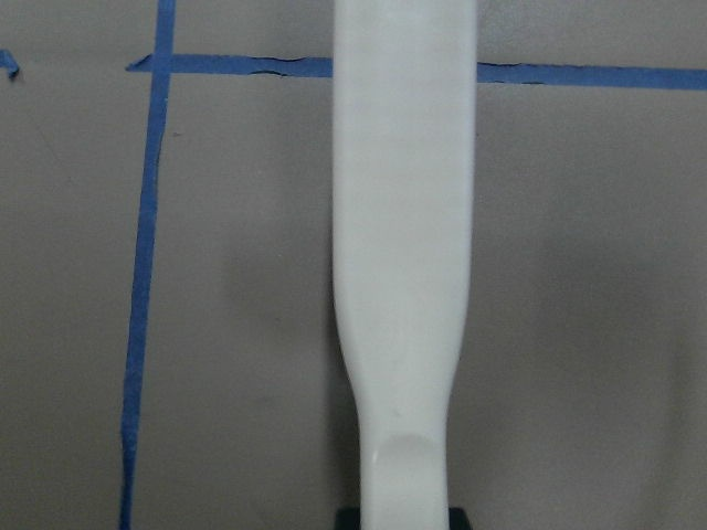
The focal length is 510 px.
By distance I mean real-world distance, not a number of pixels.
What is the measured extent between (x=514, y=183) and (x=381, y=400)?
171 mm

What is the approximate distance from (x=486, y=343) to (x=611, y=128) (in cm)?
12.4

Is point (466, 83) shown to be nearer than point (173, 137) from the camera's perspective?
Yes

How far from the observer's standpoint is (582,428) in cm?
25.2

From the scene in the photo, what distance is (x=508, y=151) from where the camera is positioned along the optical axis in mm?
258

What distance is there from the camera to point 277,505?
26.2cm

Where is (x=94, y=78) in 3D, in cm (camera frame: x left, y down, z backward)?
(14.1, -10.1, -27.7)

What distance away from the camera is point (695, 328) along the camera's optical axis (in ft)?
0.816

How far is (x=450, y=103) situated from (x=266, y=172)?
0.536ft

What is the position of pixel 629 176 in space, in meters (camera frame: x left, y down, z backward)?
(-0.137, -0.043, -0.253)

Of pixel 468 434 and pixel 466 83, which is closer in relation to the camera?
pixel 466 83

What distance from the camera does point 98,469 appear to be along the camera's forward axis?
27.0 cm

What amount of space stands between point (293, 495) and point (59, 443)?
0.424 ft

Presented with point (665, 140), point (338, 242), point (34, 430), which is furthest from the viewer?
point (34, 430)

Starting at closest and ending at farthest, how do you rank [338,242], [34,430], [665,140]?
[338,242]
[665,140]
[34,430]

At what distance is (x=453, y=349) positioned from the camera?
12.3cm

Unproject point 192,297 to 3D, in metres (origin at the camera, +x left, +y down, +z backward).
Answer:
(0.085, 0.018, -0.269)

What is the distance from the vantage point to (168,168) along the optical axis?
0.273 m

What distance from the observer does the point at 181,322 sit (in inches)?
10.61

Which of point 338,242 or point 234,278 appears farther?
point 234,278

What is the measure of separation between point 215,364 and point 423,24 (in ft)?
0.670

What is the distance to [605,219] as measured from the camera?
253 millimetres

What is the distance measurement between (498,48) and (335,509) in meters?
0.250
